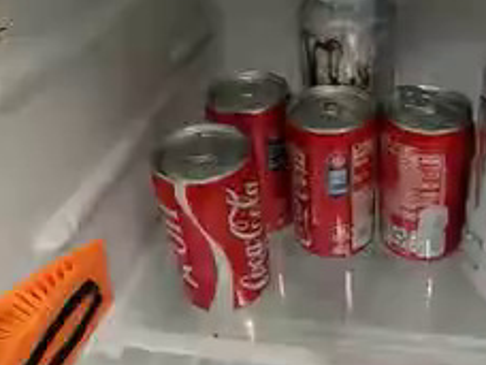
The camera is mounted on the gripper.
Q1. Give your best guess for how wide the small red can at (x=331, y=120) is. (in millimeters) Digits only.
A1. 48

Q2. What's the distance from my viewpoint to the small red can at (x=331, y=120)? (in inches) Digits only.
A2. 11.5

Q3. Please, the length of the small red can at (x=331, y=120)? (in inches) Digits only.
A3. 4.3

